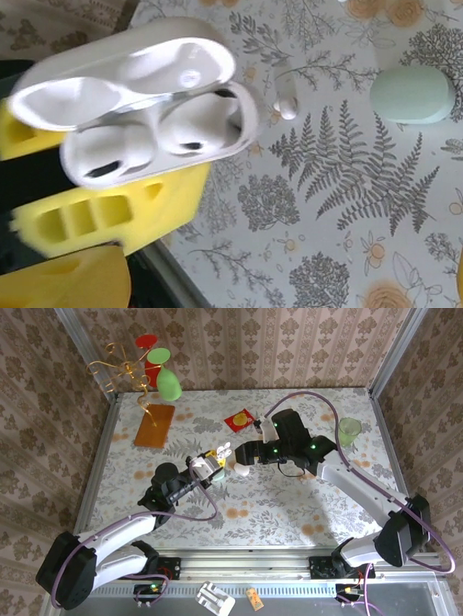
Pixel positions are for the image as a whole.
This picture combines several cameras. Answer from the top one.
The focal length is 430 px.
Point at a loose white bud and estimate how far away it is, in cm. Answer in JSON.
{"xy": [285, 102], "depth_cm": 39.5}
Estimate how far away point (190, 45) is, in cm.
10.4
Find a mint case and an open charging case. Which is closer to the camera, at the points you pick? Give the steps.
Mint case: at (415, 94), depth ≈ 30.0 cm
Open charging case: at (142, 113), depth ≈ 12.0 cm
Compare the depths: 12.0 < 30.0
Closer: open charging case
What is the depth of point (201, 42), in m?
0.103
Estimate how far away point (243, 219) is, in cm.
40.5
